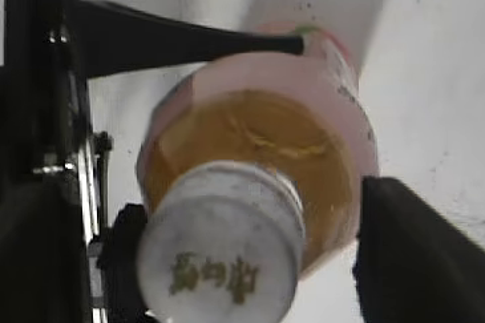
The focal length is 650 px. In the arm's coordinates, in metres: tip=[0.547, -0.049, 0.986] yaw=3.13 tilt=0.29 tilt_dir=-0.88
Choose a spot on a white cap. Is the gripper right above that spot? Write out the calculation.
White cap: at (222, 239)
Spot straight below the gripper: (209, 228)
Error right in the image ≈ 0.003 m
Error up in the image ≈ 0.000 m
Image right, in the arm's axes = (cos(yaw), sin(yaw)) = (cos(3.13), sin(3.13)) = (-1.000, 0.012)
Image up, in the arm's axes = (-sin(yaw), cos(yaw)) = (-0.012, -1.000)
Move = error right × image right + error up × image up = 0.003 × (-1.000, 0.012) + 0.000 × (-0.012, -1.000) = (-0.003, 0.000) m
Goal = tip + move = (0.547, -0.049) + (-0.003, 0.000) = (0.544, -0.049) m
Length of the move = √((-0.003)² + 0.000²) = 0.003 m
Lined up (within 0.02 m)? 0.003 < 0.02, so yes
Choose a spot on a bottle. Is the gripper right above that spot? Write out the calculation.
Bottle: at (258, 153)
Spot straight below the gripper: (209, 228)
Error right in the image ≈ 0.005 m
Error up in the image ≈ 0.004 m
Image right, in the arm's axes = (cos(yaw), sin(yaw)) = (cos(3.13), sin(3.13)) = (-1.000, 0.012)
Image up, in the arm's axes = (-sin(yaw), cos(yaw)) = (-0.012, -1.000)
Move = error right × image right + error up × image up = 0.005 × (-1.000, 0.012) + 0.004 × (-0.012, -1.000) = (-0.005, -0.004) m
Goal = tip + move = (0.547, -0.049) + (-0.005, -0.004) = (0.542, -0.053) m
Length of the move = √((-0.005)² + (-0.004)²) = 0.006 m
Lined up (within 0.02 m)? 0.006 < 0.02, so yes
